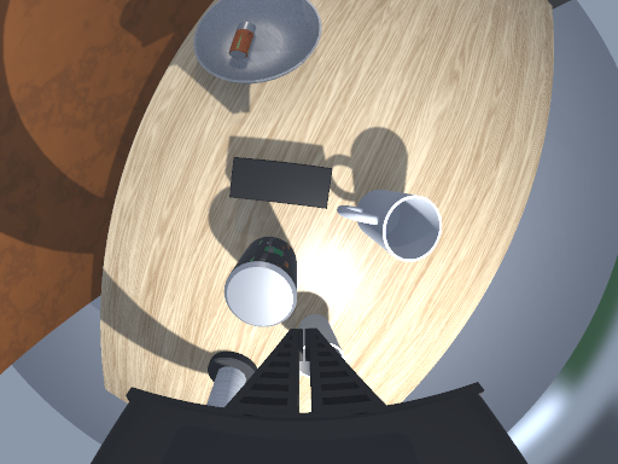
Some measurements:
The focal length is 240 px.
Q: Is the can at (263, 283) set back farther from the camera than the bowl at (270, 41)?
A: No
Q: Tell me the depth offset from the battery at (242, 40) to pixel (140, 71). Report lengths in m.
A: 0.206 m
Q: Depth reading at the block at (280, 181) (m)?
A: 0.271 m
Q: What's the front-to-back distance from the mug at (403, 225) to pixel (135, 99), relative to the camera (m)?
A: 0.184 m
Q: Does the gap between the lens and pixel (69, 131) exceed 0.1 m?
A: Yes
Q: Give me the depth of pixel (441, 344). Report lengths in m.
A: 0.392 m
